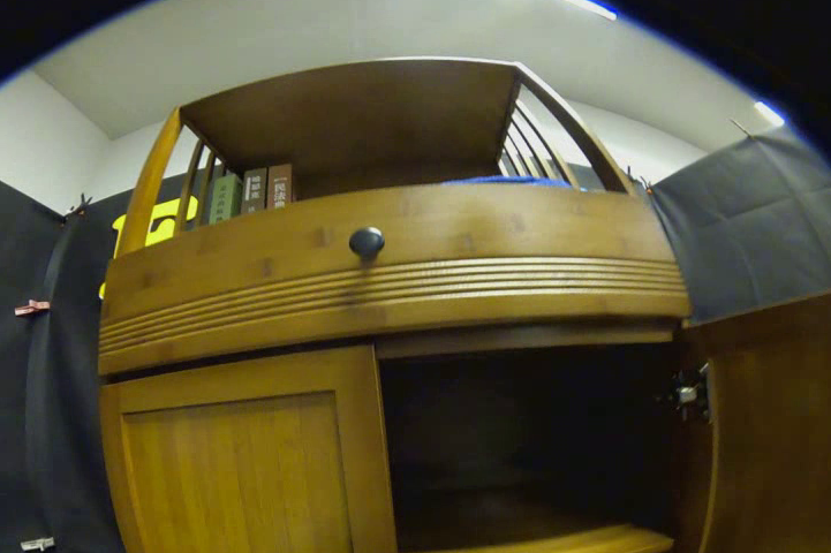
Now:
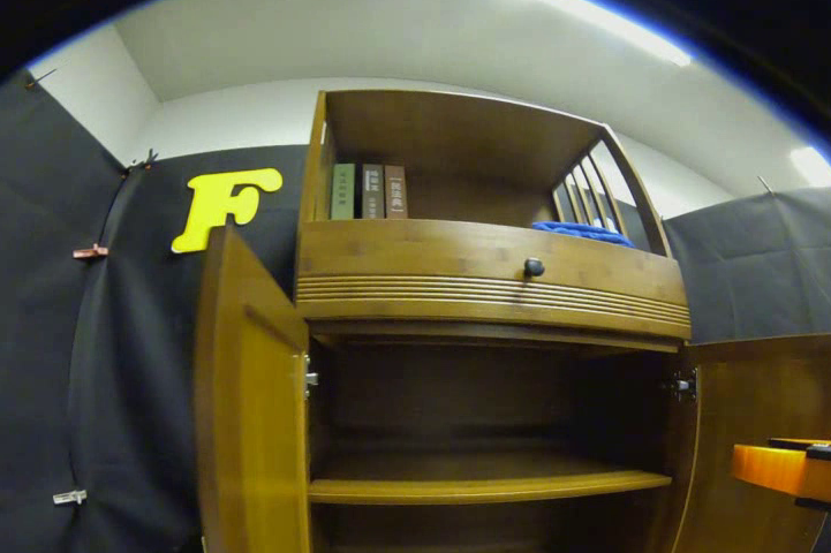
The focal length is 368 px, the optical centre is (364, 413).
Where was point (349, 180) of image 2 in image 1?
[229, 192]
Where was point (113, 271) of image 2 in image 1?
[55, 324]
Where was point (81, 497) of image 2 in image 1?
[47, 544]
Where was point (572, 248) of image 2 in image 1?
[451, 201]
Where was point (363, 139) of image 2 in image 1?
[253, 145]
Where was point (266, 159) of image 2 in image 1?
[186, 186]
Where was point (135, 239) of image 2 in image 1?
[70, 289]
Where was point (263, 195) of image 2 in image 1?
[180, 225]
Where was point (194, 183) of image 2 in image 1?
[117, 224]
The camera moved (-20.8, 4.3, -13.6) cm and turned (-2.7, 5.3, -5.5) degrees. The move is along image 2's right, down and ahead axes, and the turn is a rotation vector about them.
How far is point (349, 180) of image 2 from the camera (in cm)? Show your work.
Match in image 1: (229, 192)
Lens distortion: too large to triangulate
Depth by eye ≈ 60.5 cm
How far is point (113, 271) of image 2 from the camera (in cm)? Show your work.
Match in image 1: (55, 324)
Lens distortion: too large to triangulate
Depth by eye ≈ 77.7 cm
